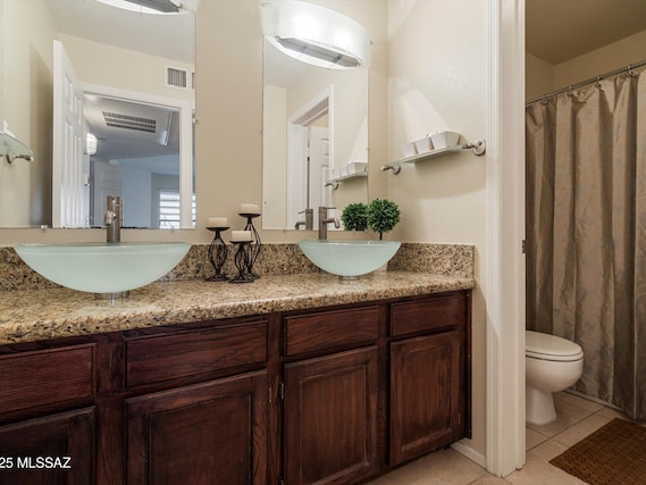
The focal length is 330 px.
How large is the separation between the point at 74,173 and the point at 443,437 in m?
1.74

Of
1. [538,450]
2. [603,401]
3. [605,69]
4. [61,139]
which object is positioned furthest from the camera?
[605,69]

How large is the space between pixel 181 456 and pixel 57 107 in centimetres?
123

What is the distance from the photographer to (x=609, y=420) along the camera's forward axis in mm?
1753

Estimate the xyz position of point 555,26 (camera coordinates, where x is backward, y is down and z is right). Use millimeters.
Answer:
(-2230, -1489, 1607)

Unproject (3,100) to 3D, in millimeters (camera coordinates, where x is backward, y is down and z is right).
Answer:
(-1163, -480, -1076)

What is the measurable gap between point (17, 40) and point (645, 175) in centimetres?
289

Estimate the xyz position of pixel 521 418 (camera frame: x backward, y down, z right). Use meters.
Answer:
(-1.38, 0.75, 0.84)

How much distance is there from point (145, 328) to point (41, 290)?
1.93 feet

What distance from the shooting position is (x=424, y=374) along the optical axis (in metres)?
1.26

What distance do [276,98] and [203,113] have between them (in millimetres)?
354

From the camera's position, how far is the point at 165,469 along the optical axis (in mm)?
846

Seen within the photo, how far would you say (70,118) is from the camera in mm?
1242

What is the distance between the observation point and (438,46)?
160 cm

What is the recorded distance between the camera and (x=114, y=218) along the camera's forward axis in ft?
3.78

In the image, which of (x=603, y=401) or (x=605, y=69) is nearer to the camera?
(x=603, y=401)

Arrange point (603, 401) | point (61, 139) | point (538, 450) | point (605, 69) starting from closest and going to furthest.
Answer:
point (61, 139)
point (538, 450)
point (603, 401)
point (605, 69)

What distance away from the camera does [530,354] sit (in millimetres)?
1683

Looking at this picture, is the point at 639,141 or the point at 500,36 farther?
the point at 639,141

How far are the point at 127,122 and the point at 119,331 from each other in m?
0.91

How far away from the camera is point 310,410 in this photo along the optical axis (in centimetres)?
104

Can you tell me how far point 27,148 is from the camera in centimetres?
119

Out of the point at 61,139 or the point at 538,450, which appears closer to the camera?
the point at 61,139
